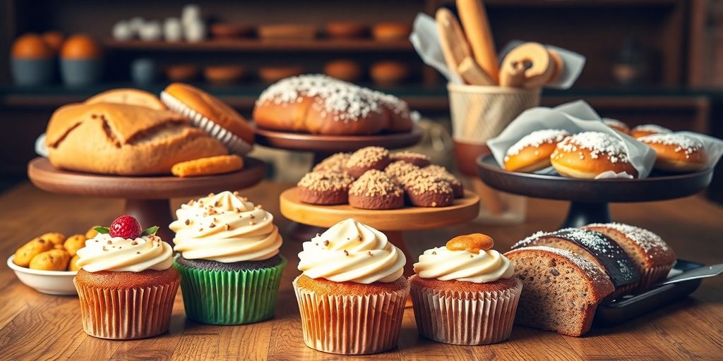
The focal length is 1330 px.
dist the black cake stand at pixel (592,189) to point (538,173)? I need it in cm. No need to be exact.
6 cm.

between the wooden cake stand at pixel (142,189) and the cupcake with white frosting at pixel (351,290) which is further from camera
The wooden cake stand.

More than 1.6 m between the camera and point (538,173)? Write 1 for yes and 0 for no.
0

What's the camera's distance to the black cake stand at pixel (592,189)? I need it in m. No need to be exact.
1.01 m.

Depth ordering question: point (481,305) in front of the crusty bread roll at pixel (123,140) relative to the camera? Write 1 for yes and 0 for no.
1

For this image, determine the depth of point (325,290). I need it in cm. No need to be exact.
88 cm.

